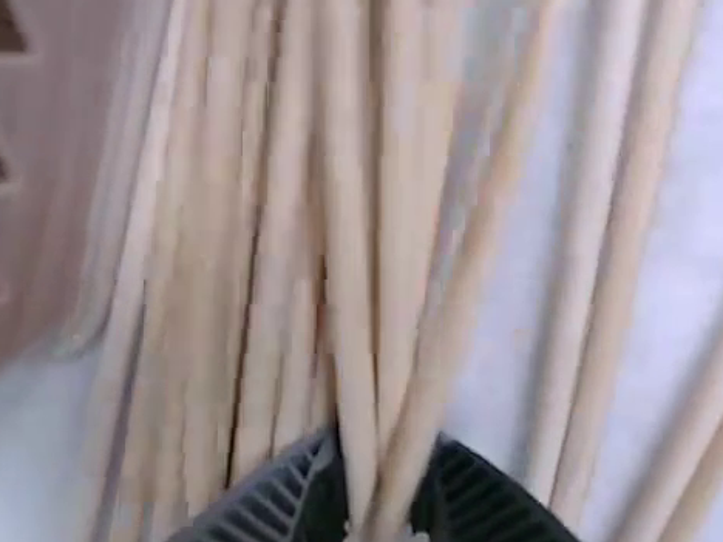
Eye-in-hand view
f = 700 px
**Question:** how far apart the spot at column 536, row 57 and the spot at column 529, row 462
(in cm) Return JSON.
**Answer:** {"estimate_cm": 6.8}

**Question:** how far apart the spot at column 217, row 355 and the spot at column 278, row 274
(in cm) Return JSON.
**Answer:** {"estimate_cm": 2.1}

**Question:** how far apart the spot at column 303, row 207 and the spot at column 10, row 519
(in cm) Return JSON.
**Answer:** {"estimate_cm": 9.1}

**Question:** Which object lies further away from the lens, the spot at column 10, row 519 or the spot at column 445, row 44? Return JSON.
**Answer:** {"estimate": "spot at column 10, row 519"}

